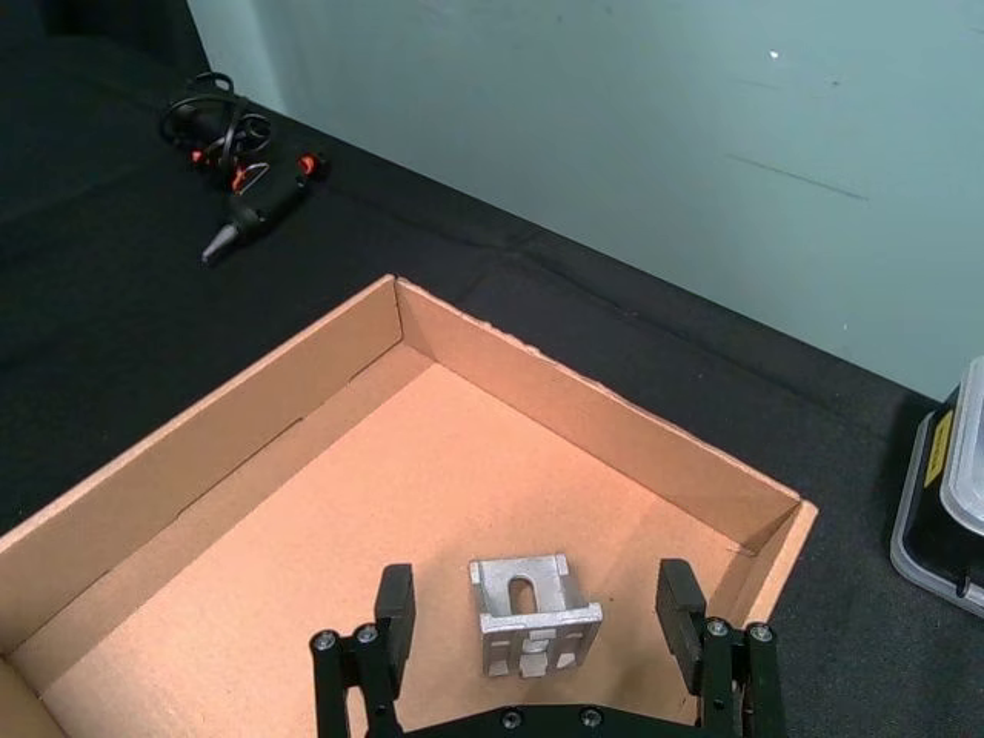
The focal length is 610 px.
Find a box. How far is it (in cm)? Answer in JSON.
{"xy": [402, 434], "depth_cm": 26.9}
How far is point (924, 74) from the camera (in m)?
0.431
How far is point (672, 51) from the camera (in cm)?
53.5
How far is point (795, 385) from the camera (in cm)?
29.5
